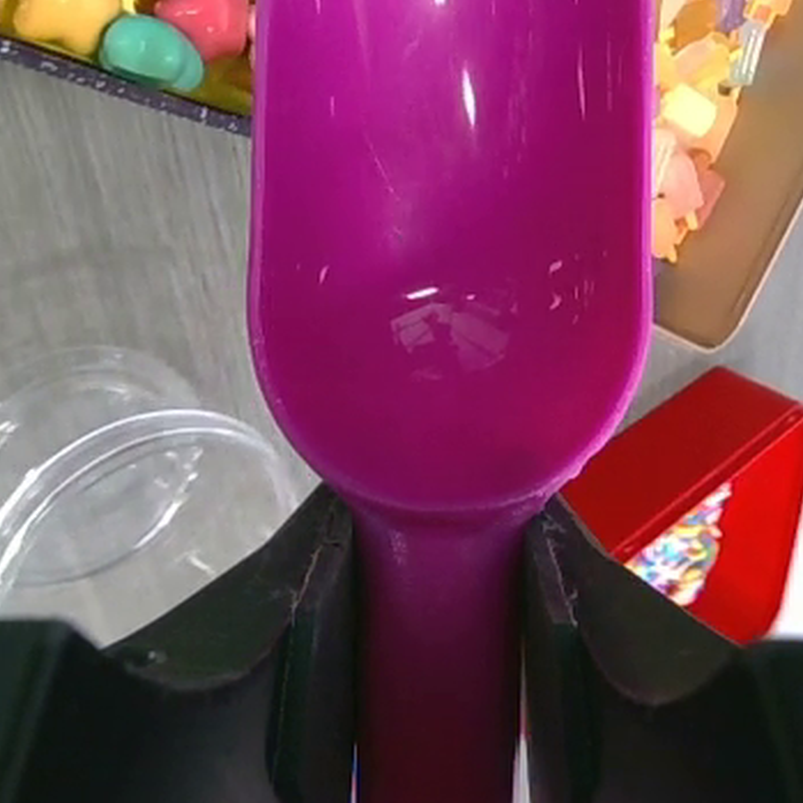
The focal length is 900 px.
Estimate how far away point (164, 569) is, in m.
0.298
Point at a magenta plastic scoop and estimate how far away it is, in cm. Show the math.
Location: (449, 284)
Edges: (261, 381), (633, 381)
Size in pixels = 633 - 261 = 372 px
True size ≈ 4.7 cm
Depth = focal length * true size / size in pixels = 900 * 4.7 / 372 = 11.4 cm
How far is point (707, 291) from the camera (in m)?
0.384
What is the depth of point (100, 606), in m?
0.286
